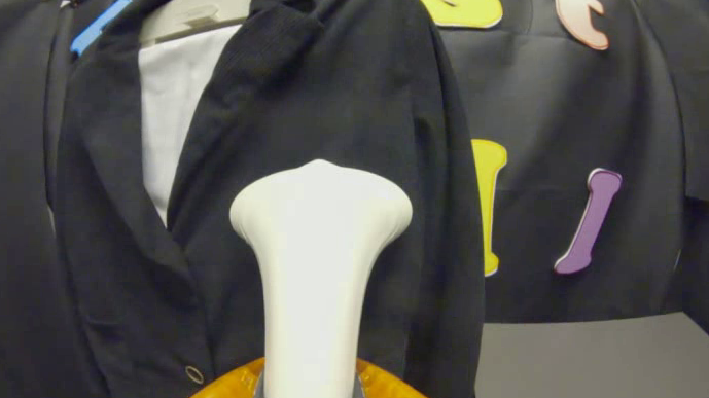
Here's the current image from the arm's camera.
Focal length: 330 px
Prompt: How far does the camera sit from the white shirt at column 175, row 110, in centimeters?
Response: It's about 24.6 centimeters away.

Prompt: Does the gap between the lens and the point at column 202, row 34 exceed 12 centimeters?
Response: yep

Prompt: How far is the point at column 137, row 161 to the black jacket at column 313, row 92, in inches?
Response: My estimate is 6.5 inches.

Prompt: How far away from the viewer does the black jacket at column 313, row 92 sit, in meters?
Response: It's roughly 0.236 meters from the lens.

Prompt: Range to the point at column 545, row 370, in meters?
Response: Maybe 0.312 meters.

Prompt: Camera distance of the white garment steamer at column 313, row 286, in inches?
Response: It's 4.8 inches away.

